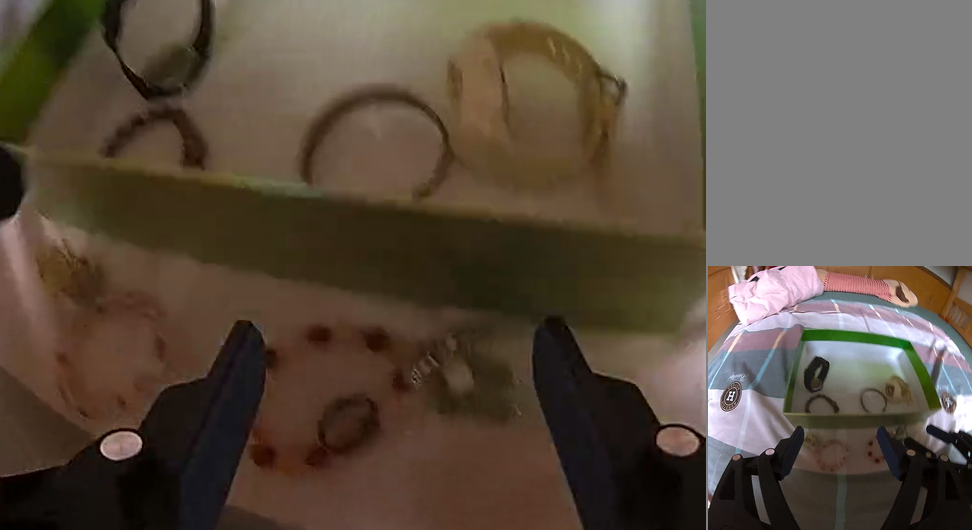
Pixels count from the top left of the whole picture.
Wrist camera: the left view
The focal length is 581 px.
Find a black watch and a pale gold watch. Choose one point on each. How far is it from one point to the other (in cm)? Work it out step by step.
Black watch: at (157, 33), depth ~ 30.0 cm
Pale gold watch: at (528, 112), depth ~ 22.9 cm
Gap across the image ~ 19.8 cm
Depth gap = 30.0 - 22.9 = 7.1 cm
Straight-line distance = sqrt(gap across the image**2 + depth gap**2) = sqrt(19.8**2 + 7.1**2) = 21.0 cm
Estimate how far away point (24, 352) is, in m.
0.210
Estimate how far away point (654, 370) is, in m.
0.169
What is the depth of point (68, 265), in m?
0.227
